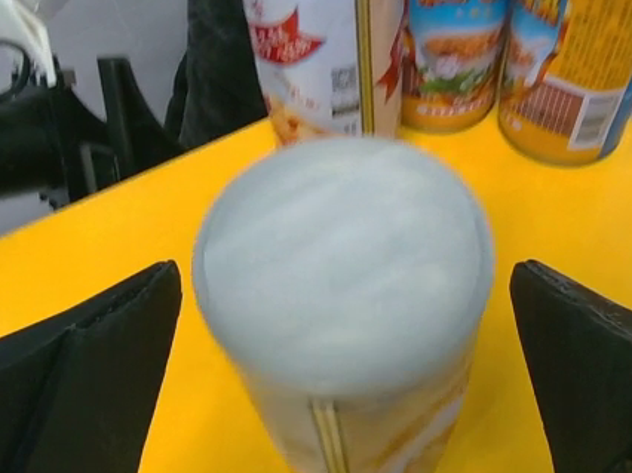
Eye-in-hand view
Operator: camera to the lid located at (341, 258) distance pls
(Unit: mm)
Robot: 123 mm
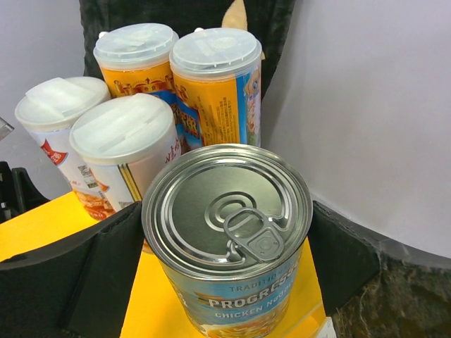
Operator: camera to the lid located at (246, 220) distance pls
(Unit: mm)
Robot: 116 mm
